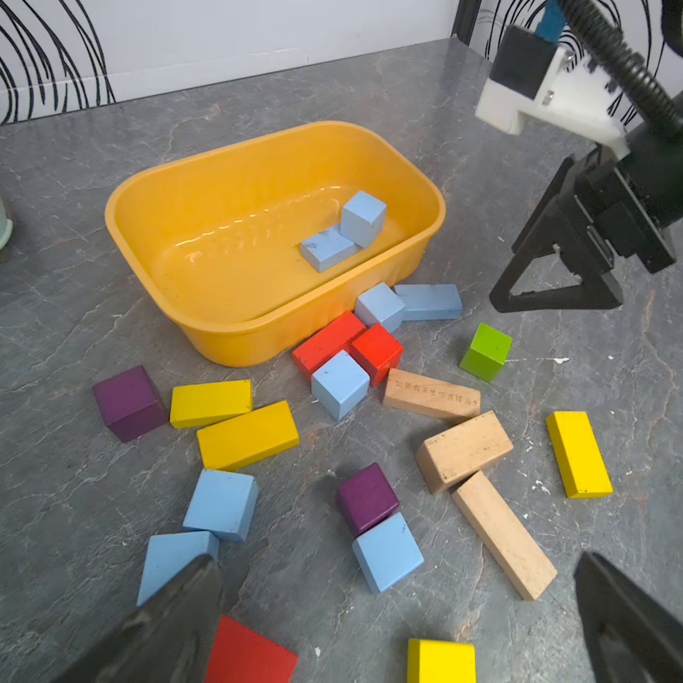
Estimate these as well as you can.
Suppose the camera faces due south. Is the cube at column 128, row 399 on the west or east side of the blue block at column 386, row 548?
East.
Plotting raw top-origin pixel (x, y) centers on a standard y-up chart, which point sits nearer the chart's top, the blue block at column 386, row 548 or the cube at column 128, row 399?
The blue block.
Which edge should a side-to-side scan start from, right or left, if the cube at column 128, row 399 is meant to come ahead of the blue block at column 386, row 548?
Left.
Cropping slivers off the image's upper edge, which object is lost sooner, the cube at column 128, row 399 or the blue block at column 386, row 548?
The cube.
